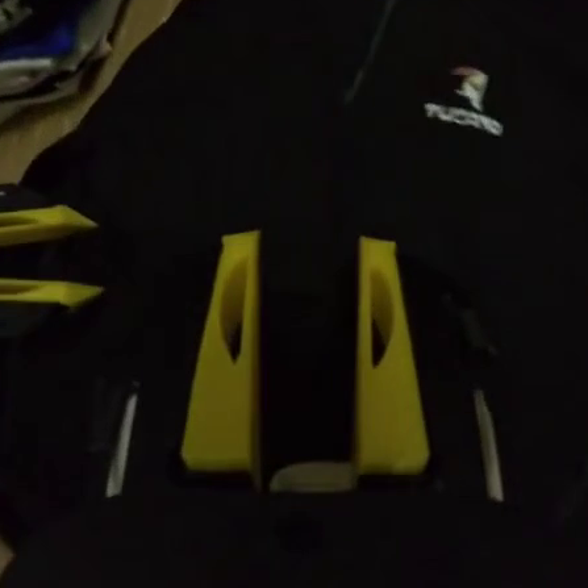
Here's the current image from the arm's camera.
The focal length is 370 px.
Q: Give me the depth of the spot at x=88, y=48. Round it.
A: 10 in
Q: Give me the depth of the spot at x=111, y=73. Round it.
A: 12 in
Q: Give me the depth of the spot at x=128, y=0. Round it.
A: 12 in
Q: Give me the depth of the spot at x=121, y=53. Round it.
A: 12 in
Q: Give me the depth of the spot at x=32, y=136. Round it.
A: 13 in
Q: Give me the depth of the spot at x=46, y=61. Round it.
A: 9 in
